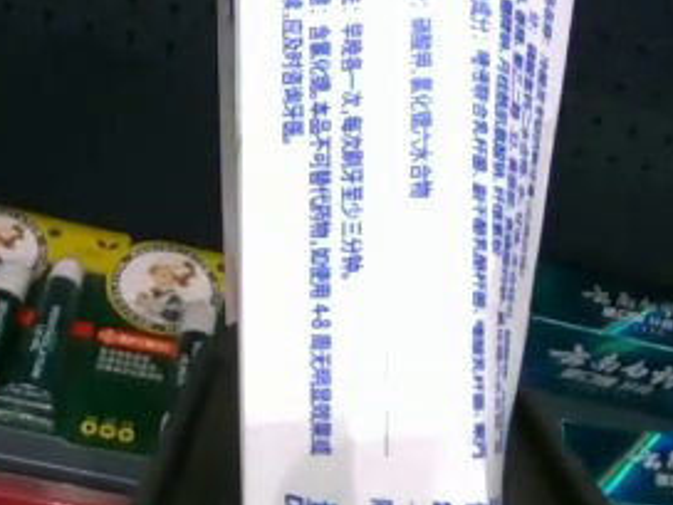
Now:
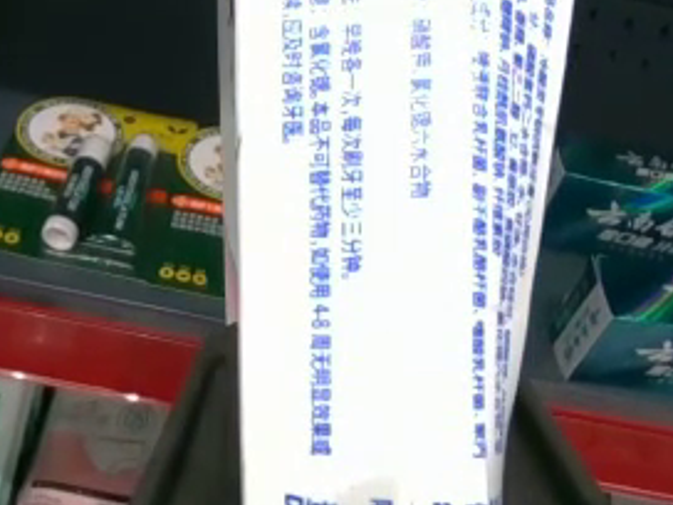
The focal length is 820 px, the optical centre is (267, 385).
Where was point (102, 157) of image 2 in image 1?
[20, 286]
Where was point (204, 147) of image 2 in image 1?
[136, 266]
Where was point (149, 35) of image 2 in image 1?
[82, 124]
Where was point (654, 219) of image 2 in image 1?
[620, 361]
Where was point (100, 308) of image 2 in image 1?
[11, 478]
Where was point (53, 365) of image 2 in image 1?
out of view
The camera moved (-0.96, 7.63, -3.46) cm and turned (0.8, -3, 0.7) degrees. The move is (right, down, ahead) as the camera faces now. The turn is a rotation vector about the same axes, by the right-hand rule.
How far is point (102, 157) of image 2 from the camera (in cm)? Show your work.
Match in image 1: (20, 286)
Lens distortion: small
Without the rotation = (20, 286) rotated by (-0.8, 3, -0.7) degrees = (65, 302)
Shift in y = 302 - 157 = 145 px
Pixels from centre = 302 - 385 = -83 px
Depth = (focal length * move down - pixels from centre * move ahead) / shift = (820 * 7.63 - (-83) * (-3.46)) / 145 = (6256.6 - 287.18) / 145 = 5969.42 / 145 = 41.2 cm
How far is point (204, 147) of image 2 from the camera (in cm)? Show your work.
Match in image 1: (136, 266)
Lens distortion: small
Without the rotation = (136, 266) rotated by (-0.8, 3, -0.7) degrees = (179, 280)
Shift in y = 280 - 147 = 133 px
Pixels from centre = 280 - 385 = -105 px
Depth = (focal length * move down - pixels from centre * move ahead) / shift = (820 * 7.63 - (-105) * (-3.46)) / 133 = (6256.6 - 363.3) / 133 = 5893.3 / 133 = 44.3 cm
